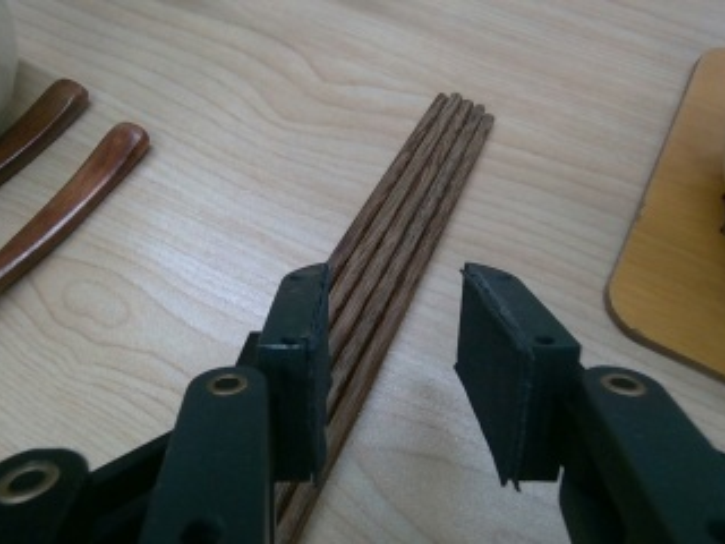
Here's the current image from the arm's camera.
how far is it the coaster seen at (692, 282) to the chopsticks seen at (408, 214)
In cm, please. 8.8 cm
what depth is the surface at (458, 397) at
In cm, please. 13.8 cm
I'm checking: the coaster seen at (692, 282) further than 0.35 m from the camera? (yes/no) No
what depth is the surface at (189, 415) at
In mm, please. 62 mm
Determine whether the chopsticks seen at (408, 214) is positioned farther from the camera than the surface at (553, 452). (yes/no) Yes
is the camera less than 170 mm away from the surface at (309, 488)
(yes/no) Yes
